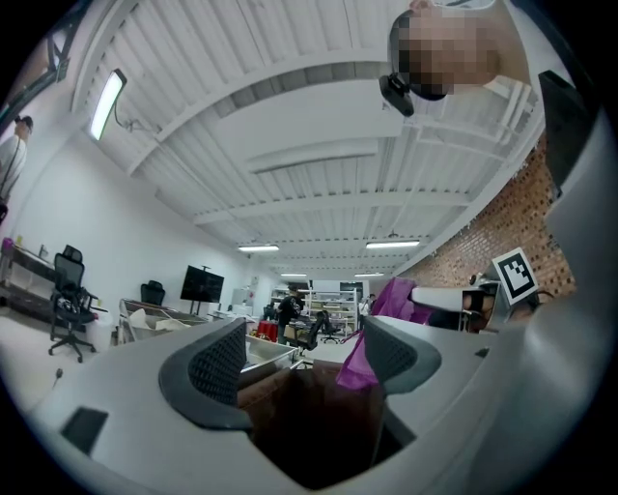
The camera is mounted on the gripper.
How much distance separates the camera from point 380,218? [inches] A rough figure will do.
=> about 110 in
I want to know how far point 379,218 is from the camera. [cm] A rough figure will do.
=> about 281 cm
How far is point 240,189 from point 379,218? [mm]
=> about 2705 mm
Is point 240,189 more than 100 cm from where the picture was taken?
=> yes
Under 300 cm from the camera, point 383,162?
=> yes
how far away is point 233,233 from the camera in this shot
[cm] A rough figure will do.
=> about 383 cm
